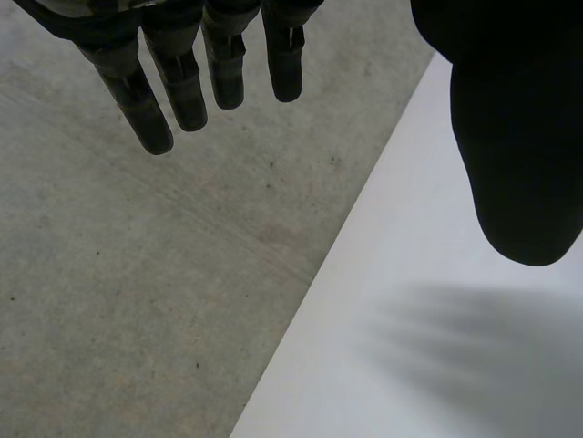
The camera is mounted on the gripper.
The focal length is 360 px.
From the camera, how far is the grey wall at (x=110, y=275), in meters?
0.538 meters
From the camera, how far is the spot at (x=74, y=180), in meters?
0.539 meters
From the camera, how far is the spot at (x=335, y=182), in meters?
0.665 meters
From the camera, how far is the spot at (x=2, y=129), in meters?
0.519 meters
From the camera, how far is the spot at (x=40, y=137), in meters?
0.532 meters
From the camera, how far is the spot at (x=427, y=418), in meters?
0.242 meters
